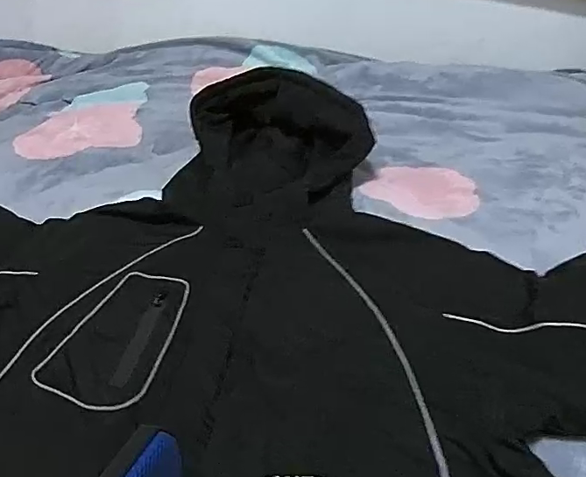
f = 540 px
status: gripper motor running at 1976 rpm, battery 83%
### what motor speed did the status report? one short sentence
The gripper motor is running at 1976 rpm.

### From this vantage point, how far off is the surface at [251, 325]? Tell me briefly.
474 mm.

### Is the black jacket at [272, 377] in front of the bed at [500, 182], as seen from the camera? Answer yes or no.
yes

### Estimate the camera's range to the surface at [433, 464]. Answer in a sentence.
It's roughly 341 mm from the lens.

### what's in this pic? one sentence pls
A black hooded jacket with light piping is laid out flat on a grey-blue blanket with pink and teal patches, with a blue and black object poking in at the bottom edge.

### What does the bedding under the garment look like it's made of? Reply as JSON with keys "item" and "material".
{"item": "bedding", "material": "soft plush fabric"}

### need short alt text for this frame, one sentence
Dark hooded jacket spread out on a patterned blanket.

